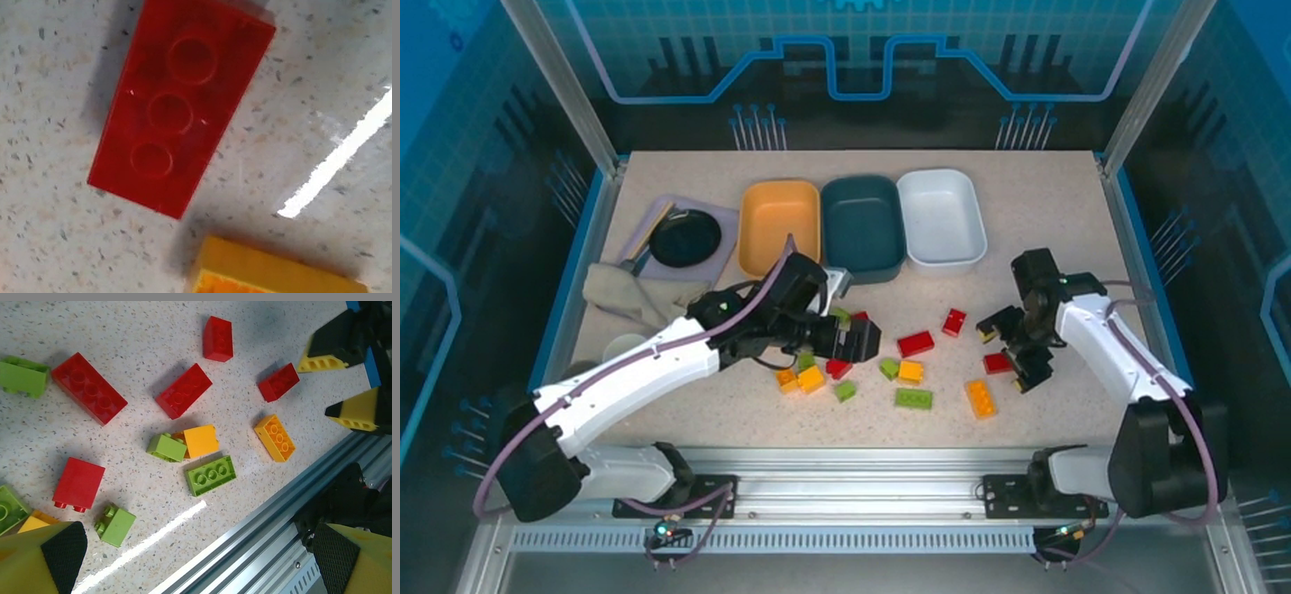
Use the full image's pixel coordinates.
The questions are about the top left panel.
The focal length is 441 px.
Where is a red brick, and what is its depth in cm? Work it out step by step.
Pixel: (180, 93)
Edge pixels: (121, 73), (232, 117)
Apparent size = sqrt((232 - 121)**2 + (117 - 73)**2) = 119 px
Actual size ~ 3.2 cm
Distance from the camera = focal length * actual size / apparent size = 441 * 3.2 / 119 = 11.9 cm
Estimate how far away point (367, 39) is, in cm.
12.3
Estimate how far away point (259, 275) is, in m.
0.152
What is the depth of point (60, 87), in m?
0.144
